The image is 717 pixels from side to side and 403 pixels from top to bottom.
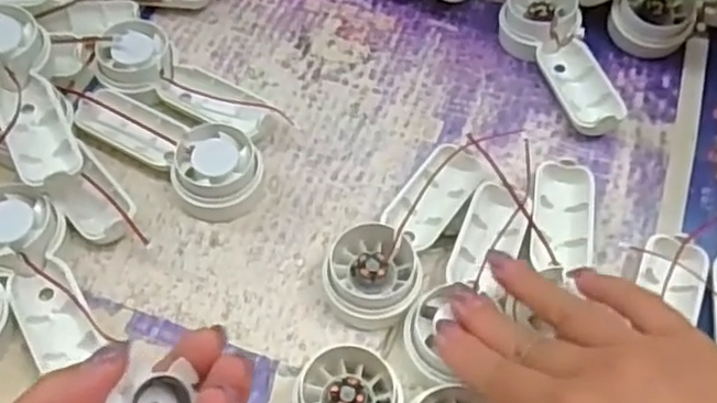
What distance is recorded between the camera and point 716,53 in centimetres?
45.2

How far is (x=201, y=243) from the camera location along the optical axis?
14.96 inches

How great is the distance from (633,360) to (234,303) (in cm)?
18.8

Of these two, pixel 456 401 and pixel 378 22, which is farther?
pixel 378 22

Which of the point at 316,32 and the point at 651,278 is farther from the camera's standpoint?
the point at 316,32

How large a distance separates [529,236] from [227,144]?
0.530 ft

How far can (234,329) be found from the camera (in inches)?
13.94

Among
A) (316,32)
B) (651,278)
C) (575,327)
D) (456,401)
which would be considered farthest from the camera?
(316,32)

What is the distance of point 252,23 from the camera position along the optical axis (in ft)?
1.537

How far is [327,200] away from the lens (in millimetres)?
398

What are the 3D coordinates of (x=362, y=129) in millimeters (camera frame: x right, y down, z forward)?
(2, -42, 426)

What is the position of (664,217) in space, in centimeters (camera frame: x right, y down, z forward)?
(16.2, 0.8, 39.5)

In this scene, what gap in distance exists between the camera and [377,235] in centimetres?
37.3

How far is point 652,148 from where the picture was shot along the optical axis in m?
0.415

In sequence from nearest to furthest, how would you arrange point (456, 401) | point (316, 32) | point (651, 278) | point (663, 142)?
point (456, 401)
point (651, 278)
point (663, 142)
point (316, 32)

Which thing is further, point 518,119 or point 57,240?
point 518,119

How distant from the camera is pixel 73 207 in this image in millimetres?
376

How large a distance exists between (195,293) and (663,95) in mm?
289

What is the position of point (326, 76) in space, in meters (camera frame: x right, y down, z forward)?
(-0.019, -0.076, 0.447)

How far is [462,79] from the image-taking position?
1.471 ft

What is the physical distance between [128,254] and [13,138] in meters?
0.081

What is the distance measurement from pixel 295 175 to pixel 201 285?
8.1 cm

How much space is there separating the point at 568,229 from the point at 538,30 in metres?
0.126
